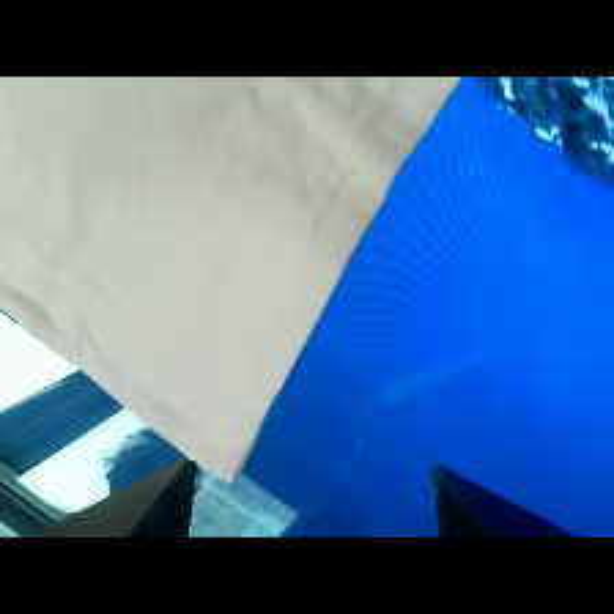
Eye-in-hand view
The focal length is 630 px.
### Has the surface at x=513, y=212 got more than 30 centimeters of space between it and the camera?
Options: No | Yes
No

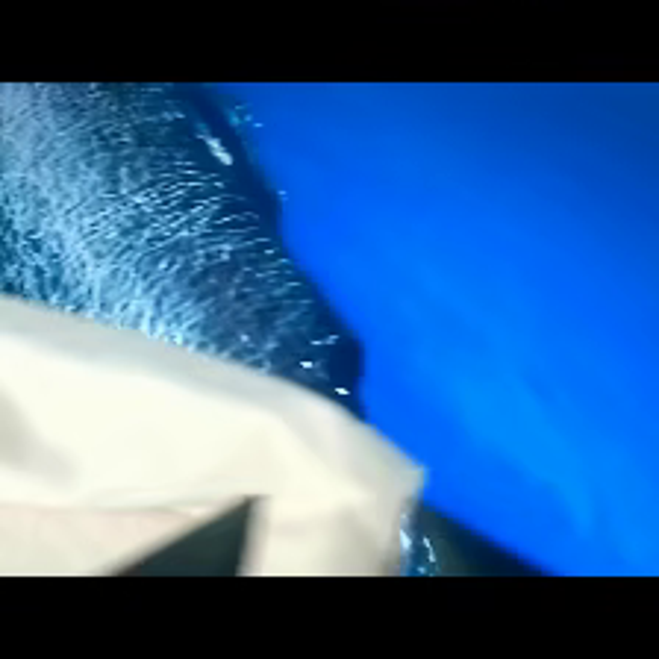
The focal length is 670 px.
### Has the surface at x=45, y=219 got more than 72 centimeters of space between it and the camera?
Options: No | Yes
No

